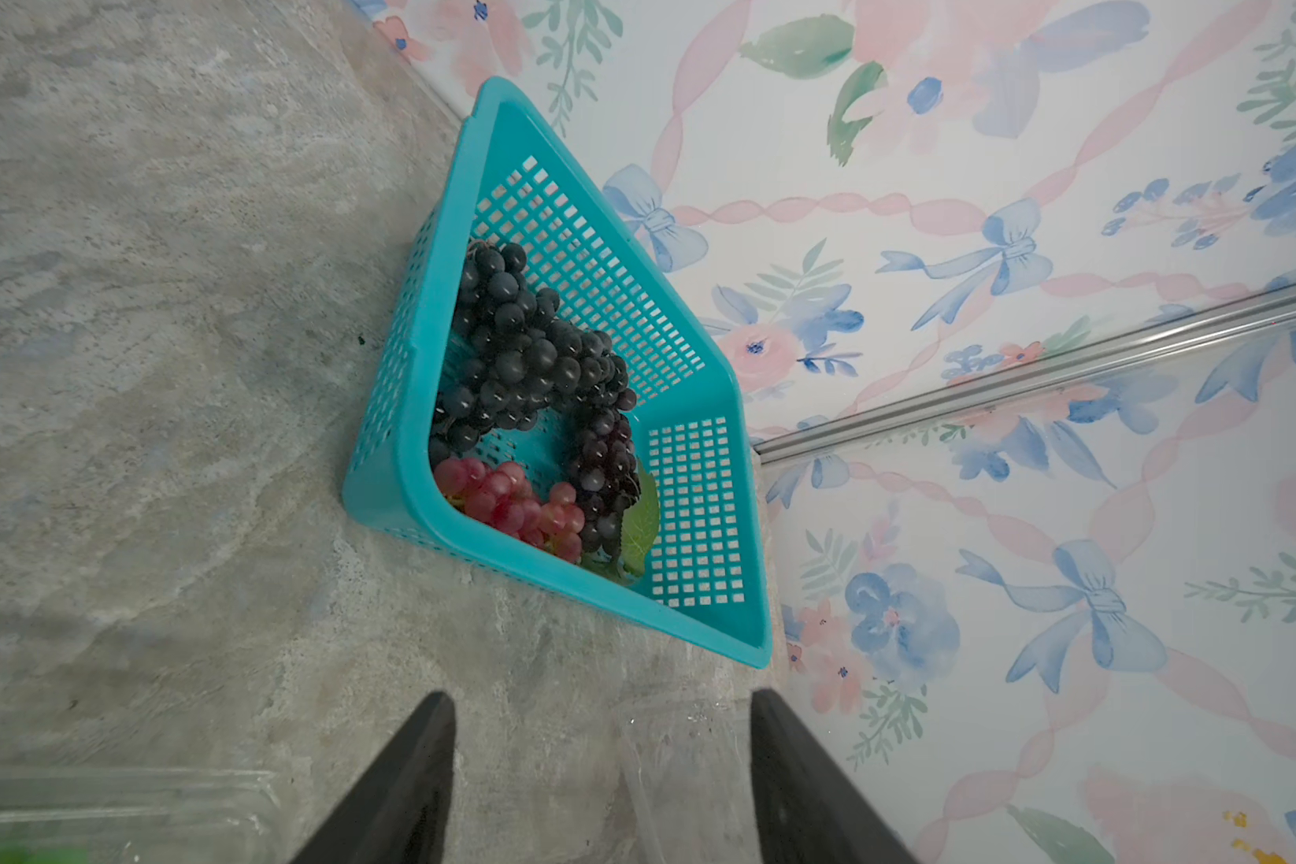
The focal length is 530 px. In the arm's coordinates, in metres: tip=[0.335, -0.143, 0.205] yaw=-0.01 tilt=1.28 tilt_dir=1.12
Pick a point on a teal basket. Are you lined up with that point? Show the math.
Teal basket: pixel (519, 193)
Spot straight below the gripper: (167, 746)
Gap right in the image ≈ 0.058 m
Gap up in the image ≈ 0.295 m
Image right, in the arm's axes = (cos(yaw), sin(yaw)) = (cos(-0.01), sin(-0.01)) = (1.000, -0.010)
Image up, in the arm's axes = (-sin(yaw), cos(yaw)) = (0.010, 1.000)
Move = gap right × image right + gap up × image up = 0.058 × (1.000, -0.010) + 0.295 × (0.010, 1.000) = (0.061, 0.294) m
Goal = tip + move = (0.335, -0.143) + (0.061, 0.294) = (0.396, 0.151) m
Length of the move = √(0.061² + 0.294²) = 0.300 m
Lined up (within 0.02 m)? 0.300 ≥ 0.02, so no
